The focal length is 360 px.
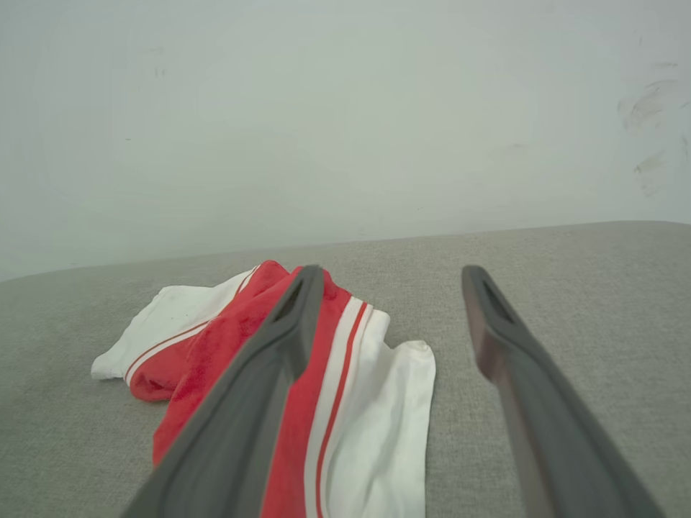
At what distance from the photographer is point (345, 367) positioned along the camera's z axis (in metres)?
0.200

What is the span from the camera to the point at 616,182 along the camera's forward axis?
19.73 inches

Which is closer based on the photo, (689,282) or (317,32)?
(689,282)

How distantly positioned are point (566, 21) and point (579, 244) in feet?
1.025

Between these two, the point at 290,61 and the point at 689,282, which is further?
the point at 290,61

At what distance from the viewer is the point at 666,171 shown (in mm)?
476

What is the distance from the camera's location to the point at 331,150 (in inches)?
22.59

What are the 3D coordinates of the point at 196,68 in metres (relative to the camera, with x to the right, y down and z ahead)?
(-0.228, -0.294, 0.560)

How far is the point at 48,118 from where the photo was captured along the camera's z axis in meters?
0.653

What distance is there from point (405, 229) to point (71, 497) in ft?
1.692

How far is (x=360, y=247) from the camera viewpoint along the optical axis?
0.446 meters

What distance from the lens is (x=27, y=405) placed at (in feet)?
0.974

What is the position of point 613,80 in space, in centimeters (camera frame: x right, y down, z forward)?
(37.7, -25.3, 44.1)

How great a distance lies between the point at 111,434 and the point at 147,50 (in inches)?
21.99

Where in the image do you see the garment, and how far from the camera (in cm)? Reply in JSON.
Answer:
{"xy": [333, 403], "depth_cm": 18.4}

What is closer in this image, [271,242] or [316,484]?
[316,484]

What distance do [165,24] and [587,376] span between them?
0.687 metres

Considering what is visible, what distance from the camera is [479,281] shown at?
93mm
